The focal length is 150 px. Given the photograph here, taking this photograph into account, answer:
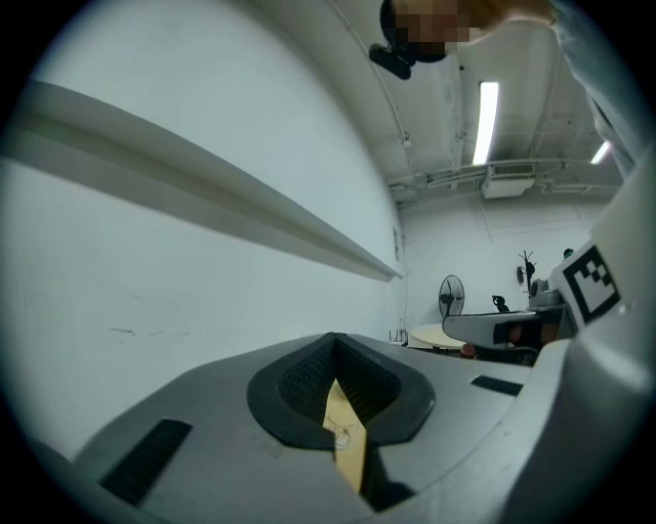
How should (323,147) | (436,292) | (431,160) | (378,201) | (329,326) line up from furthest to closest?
(436,292)
(431,160)
(378,201)
(329,326)
(323,147)

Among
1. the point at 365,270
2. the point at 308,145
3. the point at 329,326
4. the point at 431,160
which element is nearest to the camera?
the point at 308,145

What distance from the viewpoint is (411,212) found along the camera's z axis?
318.0cm

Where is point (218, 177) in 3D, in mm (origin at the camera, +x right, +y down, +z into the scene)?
(-347, -266, 393)

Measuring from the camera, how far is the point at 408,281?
9.165ft

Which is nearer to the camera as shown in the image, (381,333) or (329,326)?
(329,326)

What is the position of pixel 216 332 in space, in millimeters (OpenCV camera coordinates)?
(-373, 236, 422)

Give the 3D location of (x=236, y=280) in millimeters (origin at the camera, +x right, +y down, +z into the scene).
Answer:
(-334, 71, 507)

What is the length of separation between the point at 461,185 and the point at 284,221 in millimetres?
4128

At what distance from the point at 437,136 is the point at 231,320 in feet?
9.496

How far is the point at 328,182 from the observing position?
78.1 cm

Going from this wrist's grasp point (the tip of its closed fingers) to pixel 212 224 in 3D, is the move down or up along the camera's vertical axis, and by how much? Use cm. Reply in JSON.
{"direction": "up", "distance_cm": 17.8}

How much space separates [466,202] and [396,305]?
9.024 feet

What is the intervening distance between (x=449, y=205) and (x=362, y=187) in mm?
2828

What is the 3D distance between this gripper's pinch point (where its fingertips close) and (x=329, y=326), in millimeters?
927

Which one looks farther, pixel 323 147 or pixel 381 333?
pixel 381 333

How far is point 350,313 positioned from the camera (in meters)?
1.212

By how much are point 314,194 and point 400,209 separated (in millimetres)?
3325

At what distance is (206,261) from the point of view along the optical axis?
1.392ft

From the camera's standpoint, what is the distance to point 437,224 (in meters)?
2.804

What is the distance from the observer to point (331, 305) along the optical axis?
1005mm

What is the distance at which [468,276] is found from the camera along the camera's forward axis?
7.442 feet

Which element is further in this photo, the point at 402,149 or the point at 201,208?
the point at 402,149

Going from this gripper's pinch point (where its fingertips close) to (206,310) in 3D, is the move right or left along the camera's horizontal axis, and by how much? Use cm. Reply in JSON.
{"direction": "left", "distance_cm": 39.9}

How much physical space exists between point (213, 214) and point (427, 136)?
2.615 m

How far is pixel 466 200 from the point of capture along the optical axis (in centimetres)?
258.6

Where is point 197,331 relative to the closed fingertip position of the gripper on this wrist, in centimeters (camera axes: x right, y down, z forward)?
(-41.7, 16.4, 26.1)
